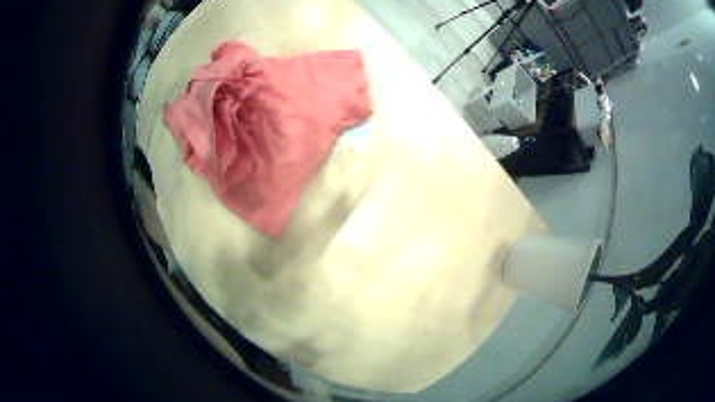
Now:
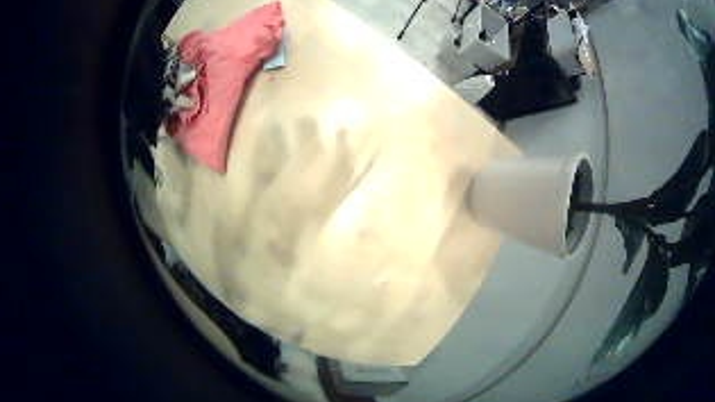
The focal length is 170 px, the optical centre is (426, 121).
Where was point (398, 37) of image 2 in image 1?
[433, 81]
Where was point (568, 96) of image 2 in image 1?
[582, 164]
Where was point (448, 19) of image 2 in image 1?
[480, 69]
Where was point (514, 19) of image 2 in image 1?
[541, 80]
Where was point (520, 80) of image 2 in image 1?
[542, 145]
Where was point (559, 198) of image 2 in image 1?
[578, 274]
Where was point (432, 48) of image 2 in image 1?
[462, 98]
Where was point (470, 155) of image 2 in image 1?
[510, 231]
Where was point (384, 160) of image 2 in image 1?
[448, 237]
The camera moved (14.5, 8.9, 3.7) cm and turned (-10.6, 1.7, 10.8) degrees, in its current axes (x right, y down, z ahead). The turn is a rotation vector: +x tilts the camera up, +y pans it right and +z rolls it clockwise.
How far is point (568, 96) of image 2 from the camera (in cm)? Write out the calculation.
In image 1: (582, 164)
Lens distortion: too large to triangulate
Depth ~ 87.1 cm
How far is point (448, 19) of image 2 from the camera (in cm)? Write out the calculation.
In image 1: (480, 69)
Lens distortion: too large to triangulate
Depth ~ 149.4 cm
